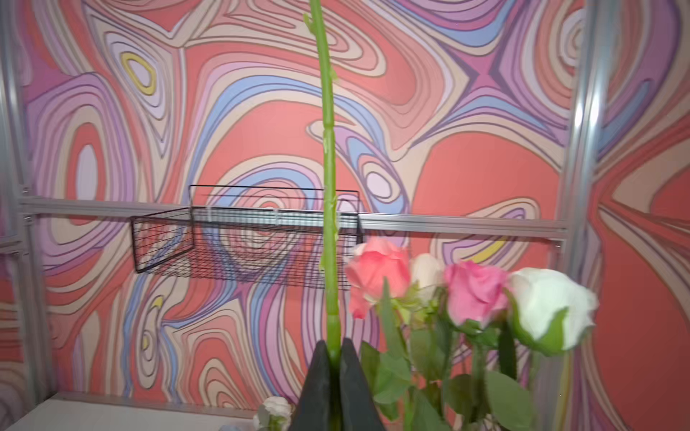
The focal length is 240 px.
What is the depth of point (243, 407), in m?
0.606
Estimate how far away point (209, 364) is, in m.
0.606
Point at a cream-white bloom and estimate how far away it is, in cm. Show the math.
Location: (544, 292)
Edge pixels: (530, 335), (566, 276)
Size in pixels = √((566 - 530)² + (335 - 276)²) = 69 px
Physical size ≈ 5.2 cm
Depth = focal length × physical size / size in pixels = 240 × 5.2 / 69 = 18.1 cm
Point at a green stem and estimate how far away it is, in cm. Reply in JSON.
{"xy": [329, 261], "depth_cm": 9.0}
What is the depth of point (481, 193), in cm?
51.1
